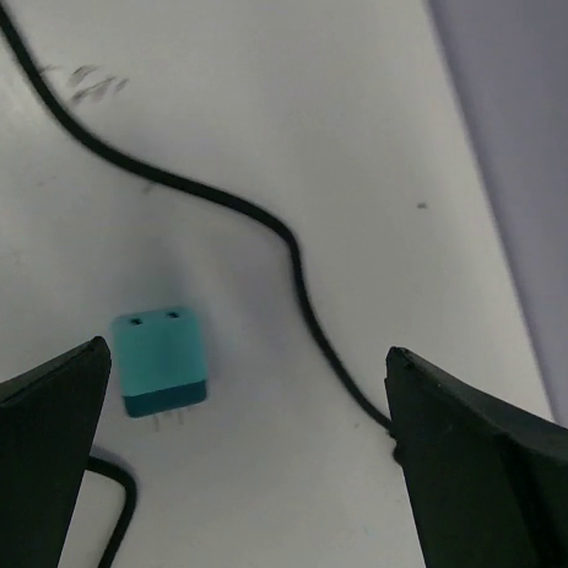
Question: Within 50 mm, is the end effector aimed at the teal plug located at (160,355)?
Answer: no

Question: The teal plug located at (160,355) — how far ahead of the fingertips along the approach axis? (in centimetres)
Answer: roughly 4.1 cm

